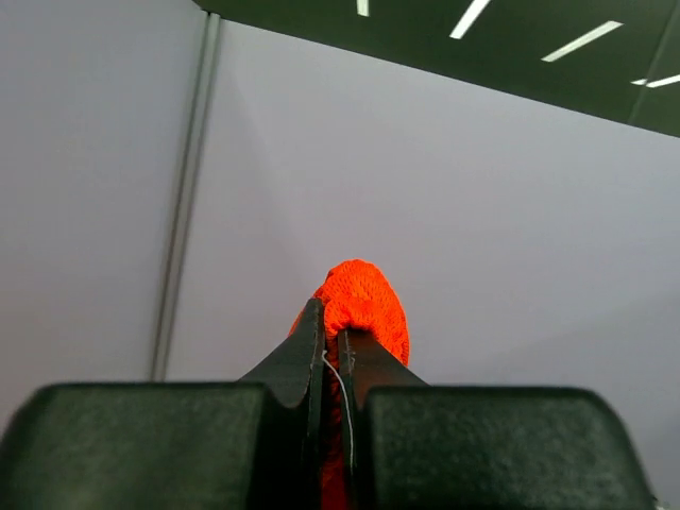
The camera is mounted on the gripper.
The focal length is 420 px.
Q: need distance the fabric at pixel (x=361, y=299) to the spot at (x=128, y=128)
A: Roughly 53.6cm.
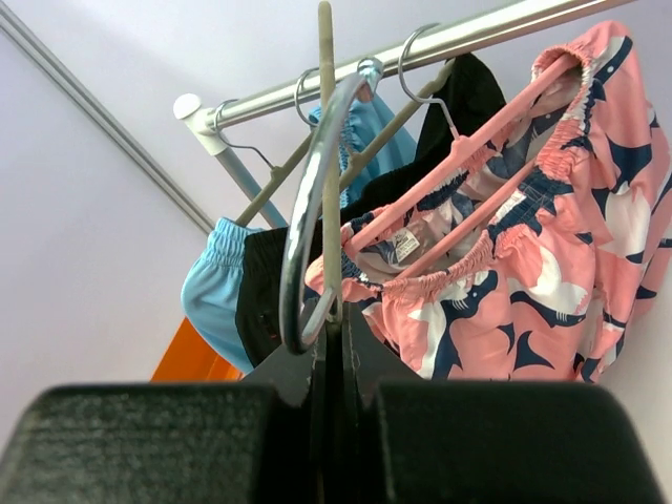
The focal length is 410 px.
Q: need distance the spot at (x=594, y=50) to the spot at (x=212, y=218)
A: Roughly 95.5cm.
